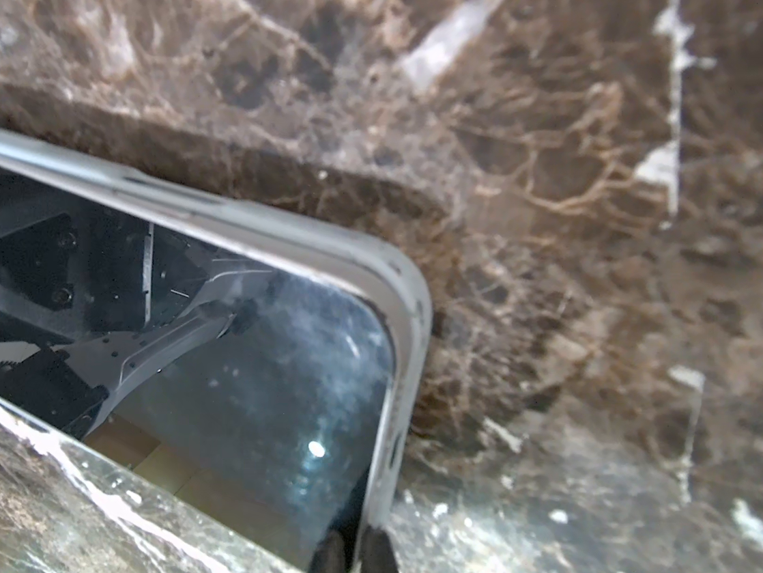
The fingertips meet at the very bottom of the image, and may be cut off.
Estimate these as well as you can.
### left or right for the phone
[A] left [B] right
A

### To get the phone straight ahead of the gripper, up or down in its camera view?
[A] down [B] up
B

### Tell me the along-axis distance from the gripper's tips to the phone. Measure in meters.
0.025 m

